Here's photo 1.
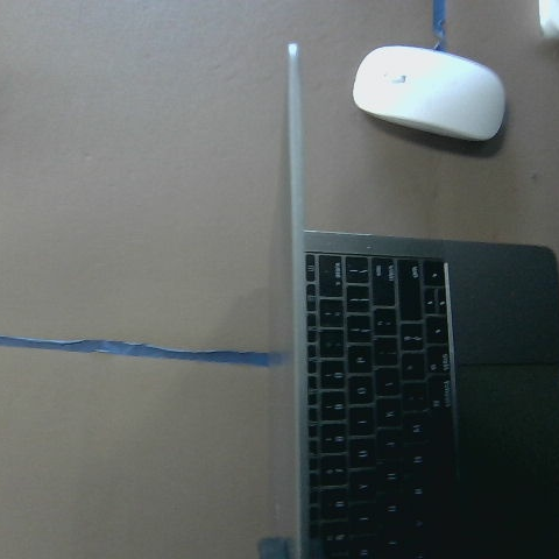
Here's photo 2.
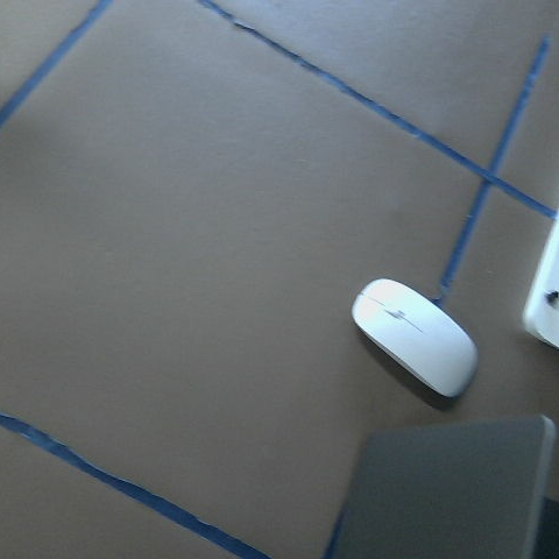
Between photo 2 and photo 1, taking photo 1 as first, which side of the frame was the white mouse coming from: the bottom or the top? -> The top.
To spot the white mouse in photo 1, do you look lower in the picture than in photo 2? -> No.
